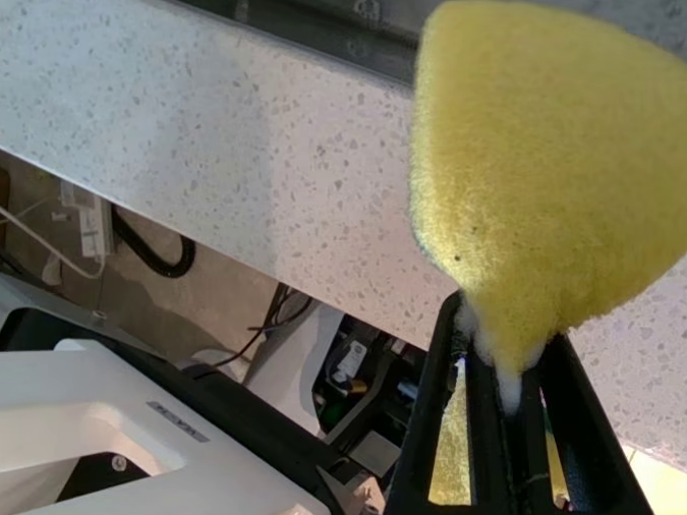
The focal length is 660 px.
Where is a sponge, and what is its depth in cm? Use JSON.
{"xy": [582, 145], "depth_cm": 10.5}
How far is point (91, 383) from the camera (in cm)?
37.9
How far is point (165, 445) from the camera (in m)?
0.365
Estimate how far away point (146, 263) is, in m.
1.548
